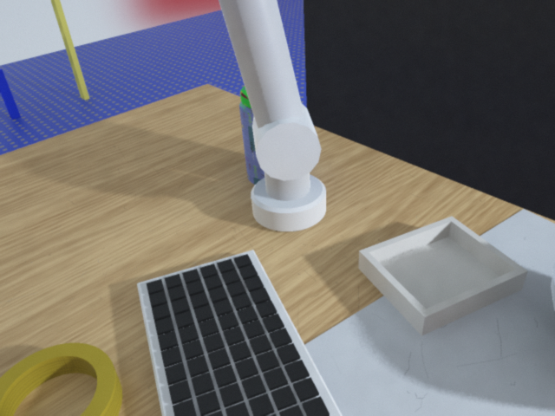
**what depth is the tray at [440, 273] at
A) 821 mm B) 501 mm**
B

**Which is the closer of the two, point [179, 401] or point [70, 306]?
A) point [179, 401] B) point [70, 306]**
A

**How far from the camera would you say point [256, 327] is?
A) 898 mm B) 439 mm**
B

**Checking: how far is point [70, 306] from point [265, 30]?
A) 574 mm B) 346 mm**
B

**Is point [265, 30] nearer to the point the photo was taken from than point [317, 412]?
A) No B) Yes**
A

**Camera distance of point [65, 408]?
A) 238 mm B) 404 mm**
B

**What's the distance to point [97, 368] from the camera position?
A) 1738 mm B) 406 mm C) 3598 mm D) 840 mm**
B

